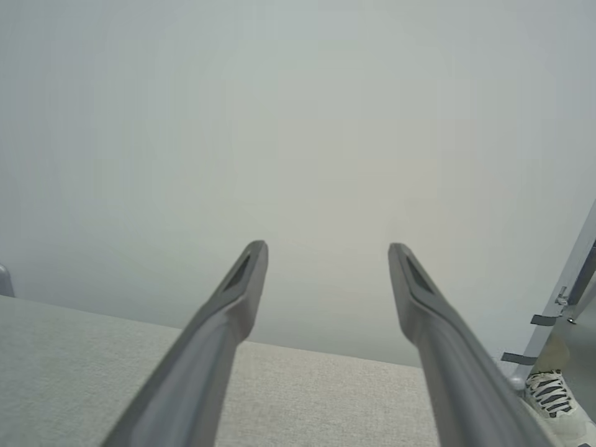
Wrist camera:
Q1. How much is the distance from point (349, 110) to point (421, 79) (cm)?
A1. 11.5 centimeters

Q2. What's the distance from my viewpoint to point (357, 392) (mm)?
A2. 364 millimeters

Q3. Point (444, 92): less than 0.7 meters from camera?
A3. yes

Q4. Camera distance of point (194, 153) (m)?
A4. 0.548 meters

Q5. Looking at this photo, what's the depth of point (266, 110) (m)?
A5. 0.499 meters

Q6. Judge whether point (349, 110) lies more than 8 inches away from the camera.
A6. yes

